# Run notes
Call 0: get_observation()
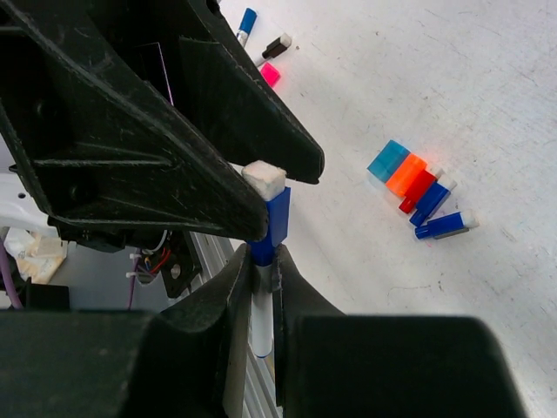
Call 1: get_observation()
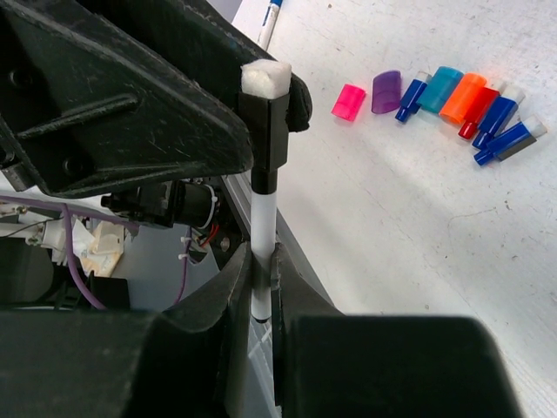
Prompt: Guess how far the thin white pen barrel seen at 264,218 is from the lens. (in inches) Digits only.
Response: 4.7

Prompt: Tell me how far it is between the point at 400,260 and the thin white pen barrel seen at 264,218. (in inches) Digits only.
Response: 7.1

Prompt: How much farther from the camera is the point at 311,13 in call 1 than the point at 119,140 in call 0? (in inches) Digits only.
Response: 12.0

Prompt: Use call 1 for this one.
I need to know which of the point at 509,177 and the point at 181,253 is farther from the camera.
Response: point at 181,253

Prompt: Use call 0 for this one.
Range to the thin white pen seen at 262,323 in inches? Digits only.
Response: 5.6

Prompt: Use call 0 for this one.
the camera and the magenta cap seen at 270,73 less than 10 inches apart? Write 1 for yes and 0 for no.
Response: 0

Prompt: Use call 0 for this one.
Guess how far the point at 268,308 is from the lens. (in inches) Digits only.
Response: 5.4

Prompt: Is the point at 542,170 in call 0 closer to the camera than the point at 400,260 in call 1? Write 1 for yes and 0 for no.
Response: 1

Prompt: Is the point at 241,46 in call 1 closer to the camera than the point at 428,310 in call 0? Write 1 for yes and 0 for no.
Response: 1

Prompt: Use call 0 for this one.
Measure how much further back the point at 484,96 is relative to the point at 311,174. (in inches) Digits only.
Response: 4.0

